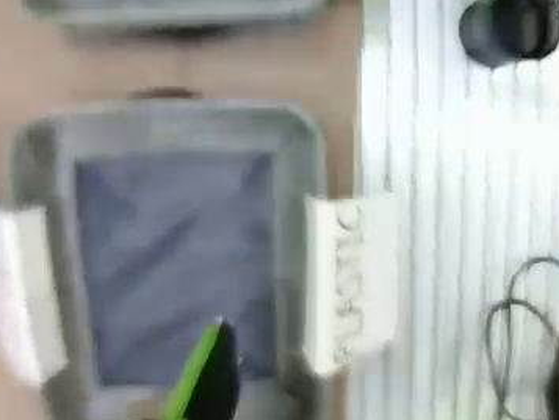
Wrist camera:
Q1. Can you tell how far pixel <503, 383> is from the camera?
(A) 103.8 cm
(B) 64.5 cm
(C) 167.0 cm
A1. B

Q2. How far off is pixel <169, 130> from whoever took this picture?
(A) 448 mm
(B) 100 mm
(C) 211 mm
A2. A

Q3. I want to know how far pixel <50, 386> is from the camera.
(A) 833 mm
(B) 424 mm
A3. B

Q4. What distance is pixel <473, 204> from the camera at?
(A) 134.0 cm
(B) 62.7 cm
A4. B

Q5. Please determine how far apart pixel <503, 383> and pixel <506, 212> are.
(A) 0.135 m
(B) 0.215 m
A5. B

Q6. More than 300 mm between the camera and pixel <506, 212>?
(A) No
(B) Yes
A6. B

